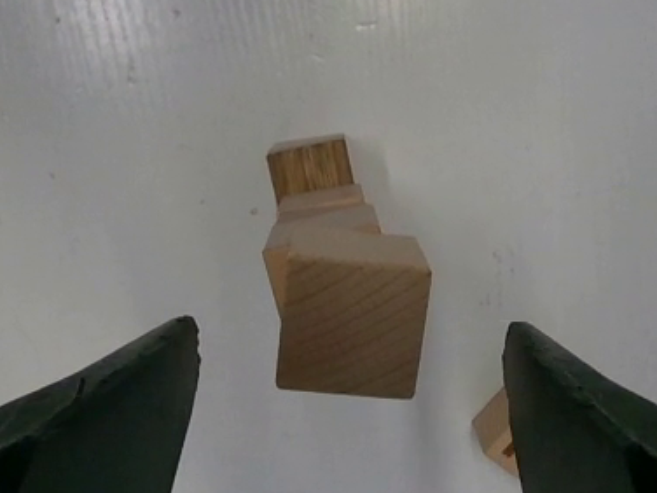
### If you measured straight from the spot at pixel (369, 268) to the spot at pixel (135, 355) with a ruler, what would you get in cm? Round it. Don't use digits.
Five centimetres

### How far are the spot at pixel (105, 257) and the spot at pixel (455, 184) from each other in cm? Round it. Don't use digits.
Sixteen centimetres

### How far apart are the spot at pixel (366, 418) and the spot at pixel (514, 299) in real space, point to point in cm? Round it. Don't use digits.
Nine centimetres

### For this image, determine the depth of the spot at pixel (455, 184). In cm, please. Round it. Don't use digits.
Thirty centimetres

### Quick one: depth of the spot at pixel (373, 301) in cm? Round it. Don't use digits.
Fourteen centimetres

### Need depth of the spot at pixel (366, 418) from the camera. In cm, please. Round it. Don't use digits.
Thirty-three centimetres

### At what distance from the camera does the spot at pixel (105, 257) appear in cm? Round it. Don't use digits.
Thirty-one centimetres

